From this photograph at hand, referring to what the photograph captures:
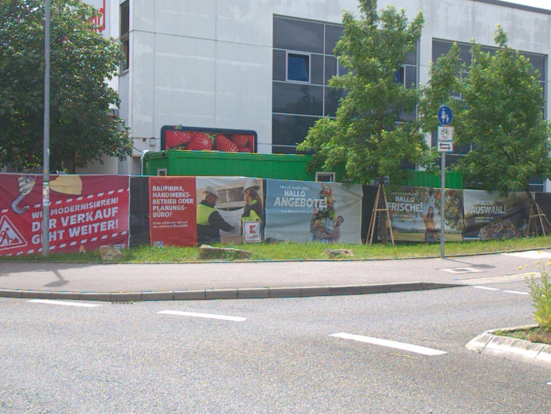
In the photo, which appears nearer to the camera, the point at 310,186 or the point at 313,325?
the point at 313,325

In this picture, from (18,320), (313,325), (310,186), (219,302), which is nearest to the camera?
(313,325)

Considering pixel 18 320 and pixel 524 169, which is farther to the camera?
pixel 524 169

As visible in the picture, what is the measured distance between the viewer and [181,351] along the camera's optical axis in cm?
780

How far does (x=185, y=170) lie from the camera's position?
21346mm

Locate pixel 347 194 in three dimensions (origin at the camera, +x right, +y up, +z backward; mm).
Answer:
(2217, 367, -22746)

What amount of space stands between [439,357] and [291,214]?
14.4 metres

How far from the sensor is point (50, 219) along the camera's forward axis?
18.0 meters

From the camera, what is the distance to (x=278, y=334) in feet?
28.2

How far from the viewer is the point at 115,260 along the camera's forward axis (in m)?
16.6

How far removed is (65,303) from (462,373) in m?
6.87

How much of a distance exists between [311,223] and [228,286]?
33.5ft

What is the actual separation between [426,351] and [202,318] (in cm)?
334

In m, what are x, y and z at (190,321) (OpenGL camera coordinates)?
(-1.11, -1.42, -9.61)

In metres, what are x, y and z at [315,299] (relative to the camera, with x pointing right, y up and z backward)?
(0.63, -1.37, -11.53)

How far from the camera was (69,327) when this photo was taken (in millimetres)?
9293

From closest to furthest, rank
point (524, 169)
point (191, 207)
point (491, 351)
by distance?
1. point (491, 351)
2. point (191, 207)
3. point (524, 169)

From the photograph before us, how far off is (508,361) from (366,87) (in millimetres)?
14618

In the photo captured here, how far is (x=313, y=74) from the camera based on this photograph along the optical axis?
96.5ft

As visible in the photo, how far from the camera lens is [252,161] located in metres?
22.4

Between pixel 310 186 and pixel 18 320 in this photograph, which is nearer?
pixel 18 320

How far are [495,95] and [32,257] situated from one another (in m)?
16.6

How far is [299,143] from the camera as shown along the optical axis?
29053 millimetres
